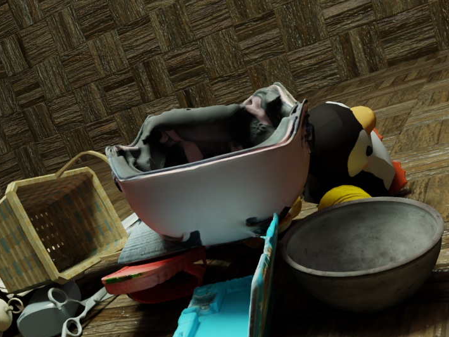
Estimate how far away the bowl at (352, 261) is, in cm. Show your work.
Edge pixels: (281, 252), (440, 252)
True span across the view ≈ 15.1 cm
Span in the image = 440 - 281 = 159 px
Focal length ≈ 580 px
Distance from the camera = focal length · true span / span in the image = 580 · 15.1 / 159 = 55.1 cm
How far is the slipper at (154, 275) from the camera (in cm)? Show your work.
Edge pixels: (106, 291), (206, 264)
True span across the view ≈ 13.3 cm
Span in the image = √((206 - 106)² + (291 - 264)²) = 104 px
Distance from the camera = focal length · true span / span in the image = 580 · 13.3 / 104 = 74.2 cm
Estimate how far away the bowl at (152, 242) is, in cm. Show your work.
Edge pixels: (118, 257), (202, 244)
True span across the view ≈ 11.3 cm
Span in the image = √((202 - 118)² + (257 - 244)²) = 85 px
Distance from the camera = focal length · true span / span in the image = 580 · 11.3 / 85 = 77.1 cm
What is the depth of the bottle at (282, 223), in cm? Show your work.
Edge pixels: (245, 245), (302, 200)
True span across the view ≈ 10.6 cm
Span in the image = √((302 - 245)² + (245 - 200)²) = 73 px
Distance from the camera = focal length · true span / span in the image = 580 · 10.6 / 73 = 84.2 cm
